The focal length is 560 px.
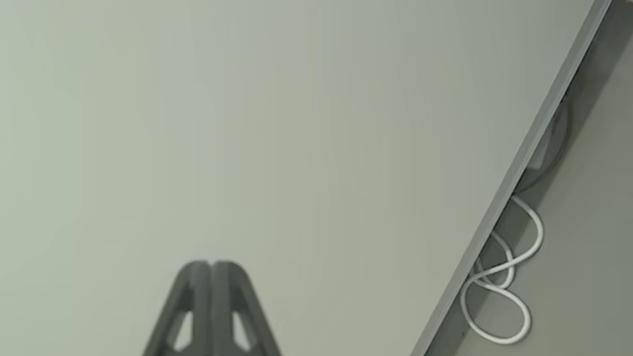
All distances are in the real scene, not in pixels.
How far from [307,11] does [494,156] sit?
0.307 meters

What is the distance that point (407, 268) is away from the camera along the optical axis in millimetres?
811

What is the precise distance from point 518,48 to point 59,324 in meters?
0.699

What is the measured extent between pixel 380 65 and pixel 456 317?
45.8cm

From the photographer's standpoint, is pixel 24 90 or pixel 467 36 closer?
pixel 24 90

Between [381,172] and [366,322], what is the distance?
0.777ft

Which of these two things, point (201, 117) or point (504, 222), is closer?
point (201, 117)

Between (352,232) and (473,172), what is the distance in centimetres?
17.1

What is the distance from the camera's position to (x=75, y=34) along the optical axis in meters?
0.611

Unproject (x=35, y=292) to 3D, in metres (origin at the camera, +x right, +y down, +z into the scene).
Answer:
(-0.390, 0.157, 0.714)

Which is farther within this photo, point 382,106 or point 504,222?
point 504,222

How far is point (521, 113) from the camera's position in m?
0.755

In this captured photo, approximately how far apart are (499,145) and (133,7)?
1.569 feet

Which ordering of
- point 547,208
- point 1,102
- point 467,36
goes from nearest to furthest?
1. point 1,102
2. point 467,36
3. point 547,208

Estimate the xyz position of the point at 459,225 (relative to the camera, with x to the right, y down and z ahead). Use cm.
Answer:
(19.1, 6.7, 80.0)

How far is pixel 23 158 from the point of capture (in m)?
0.645

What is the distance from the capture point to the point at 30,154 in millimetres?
645

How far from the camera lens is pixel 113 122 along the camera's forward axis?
65.4 cm

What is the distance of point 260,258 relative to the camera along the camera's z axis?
759 millimetres

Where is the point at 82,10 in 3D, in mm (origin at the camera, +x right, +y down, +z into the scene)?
(-258, -186, 604)

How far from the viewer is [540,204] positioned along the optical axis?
0.829 m

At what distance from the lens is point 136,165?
67.8 centimetres

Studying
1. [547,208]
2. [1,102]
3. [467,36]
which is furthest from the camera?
[547,208]
